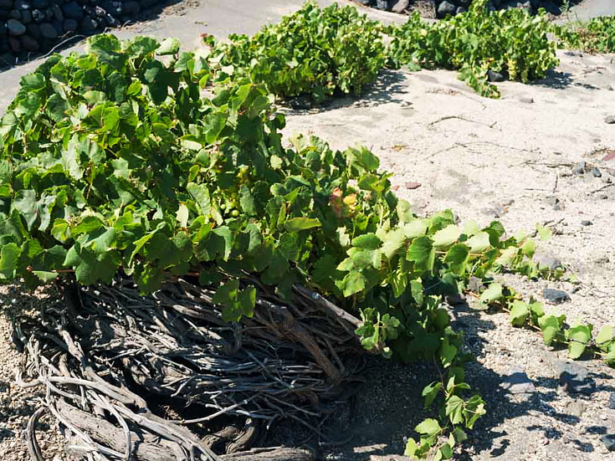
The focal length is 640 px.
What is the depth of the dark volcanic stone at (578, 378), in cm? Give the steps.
Endpoints: (558, 380), (594, 381)
True size ≈ 11.5 cm
Apparent size = √((594 - 558)² + (381 - 380)²) = 36 px
Depth = focal length · true size / apparent size = 640 · 11.5 / 36 = 204.4 cm
